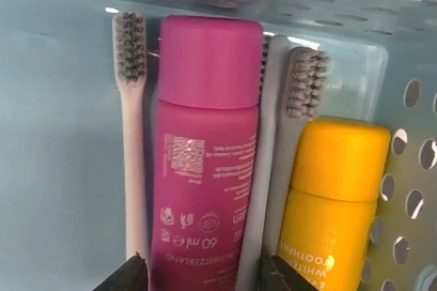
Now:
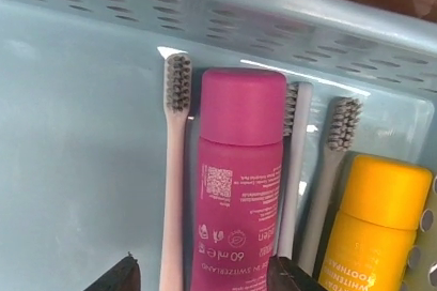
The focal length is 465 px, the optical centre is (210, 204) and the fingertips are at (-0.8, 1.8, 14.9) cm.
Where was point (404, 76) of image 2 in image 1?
[345, 15]
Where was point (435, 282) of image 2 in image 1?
[401, 260]
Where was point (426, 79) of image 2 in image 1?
[373, 17]
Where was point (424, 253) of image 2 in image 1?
[387, 224]
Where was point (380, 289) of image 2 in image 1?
[340, 272]
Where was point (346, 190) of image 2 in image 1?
[297, 162]
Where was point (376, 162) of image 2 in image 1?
[327, 124]
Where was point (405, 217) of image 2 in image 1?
[363, 187]
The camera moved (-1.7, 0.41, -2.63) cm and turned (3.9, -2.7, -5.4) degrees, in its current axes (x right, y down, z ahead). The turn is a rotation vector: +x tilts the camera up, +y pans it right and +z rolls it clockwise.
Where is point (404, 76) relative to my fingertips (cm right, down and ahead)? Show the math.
Match in image 1: (345, 15)
Lens distortion: small
Corrected for the turn = (345, 15) rotated by (-3.9, 2.7, 5.4) degrees = (381, 63)
Shift in x = 381 - 404 = -23 px
Pixels from centre = 381 - 210 = 171 px
Depth = (focal length * move right - pixels from centre * move ahead) / shift = (465 * (-1.7) - 171 * (-2.63)) / (-23) = (-790.5 - (-449.73)) / (-23) = -340.77 / (-23) = 14.8 cm
Right of the camera = (x - centre x) * depth / focal length = (404 - 210) * 14.8 / 465 = 6.2 cm
Down from the camera = (y - centre y) * depth / focal length = (76 - 204) * 14.8 / 465 = -4.1 cm
Offset = (right, down, depth) - fingertips = (6.2, -4.1, 14.8) - (-0.8, 1.8, 14.9) = (7.0, -5.9, -0.1) cm
If I closed now, would that point be between the fingertips? no
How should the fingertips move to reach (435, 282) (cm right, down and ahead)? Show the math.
Match in image 1: (401, 260)
Lens distortion: small
Corrected for the turn = (401, 260) rotated by (-3.9, 2.7, 5.4) degrees = (422, 313)
Shift in y = 313 - 282 = 31 px
Pixels from centre = 313 - 204 = 109 px
Depth = (focal length * move down - pixels from centre * move ahead) / shift = (465 * 0.41 - 109 * (-2.63)) / 31 = (190.65 - (-286.67)) / 31 = 477.32 / 31 = 15.4 cm
Right of the camera = (x - centre x) * depth / focal length = (435 - 210) * 15.4 / 465 = 7.5 cm
Down from the camera = (y - centre y) * depth / focal length = (282 - 204) * 15.4 / 465 = 2.6 cm
Offset = (right, down, depth) - fingertips = (7.5, 2.6, 15.4) - (-0.8, 1.8, 14.9) = (8.3, 0.8, 0.5) cm
If I closed now, would that point be between the fingertips? no
